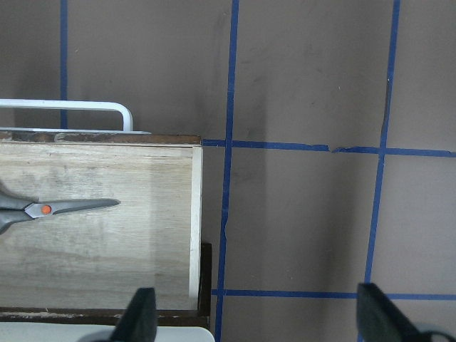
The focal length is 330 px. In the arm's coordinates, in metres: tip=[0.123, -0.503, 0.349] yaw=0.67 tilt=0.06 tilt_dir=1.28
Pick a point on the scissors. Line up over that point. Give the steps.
Scissors: at (16, 209)
Spot straight below the gripper: (228, 193)
Error right in the picture ≈ -0.248 m
Error up in the picture ≈ 0.004 m
Picture right, in the arm's axes = (cos(yaw), sin(yaw)) = (cos(0.67), sin(0.67)) = (0.784, 0.621)
Picture up, in the arm's axes = (-sin(yaw), cos(yaw)) = (-0.621, 0.784)
Move = error right × picture right + error up × picture up = -0.248 × (0.784, 0.621) + 0.004 × (-0.621, 0.784) = (-0.197, -0.151) m
New position = tip + move = (0.123, -0.503) + (-0.197, -0.151) = (-0.074, -0.654) m
Length of the move = √((-0.197)² + (-0.151)²) = 0.248 m
Lined up before moving (within 0.02 m)? 0.248 ≥ 0.02, so no
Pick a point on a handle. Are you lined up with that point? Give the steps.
Handle: at (5, 102)
Spot straight below the gripper: (228, 193)
Error right in the picture ≈ -0.235 m
Error up in the picture ≈ 0.121 m
Picture right, in the arm's axes = (cos(yaw), sin(yaw)) = (cos(0.67), sin(0.67)) = (0.784, 0.621)
Picture up, in the arm's axes = (-sin(yaw), cos(yaw)) = (-0.621, 0.784)
Move = error right × picture right + error up × picture up = -0.235 × (0.784, 0.621) + 0.121 × (-0.621, 0.784) = (-0.259, -0.051) m
New position = tip + move = (0.123, -0.503) + (-0.259, -0.051) = (-0.136, -0.554) m
Length of the move = √((-0.259)² + (-0.051)²) = 0.264 m
Lined up (within 0.02 m)? 0.264 ≥ 0.02, so no
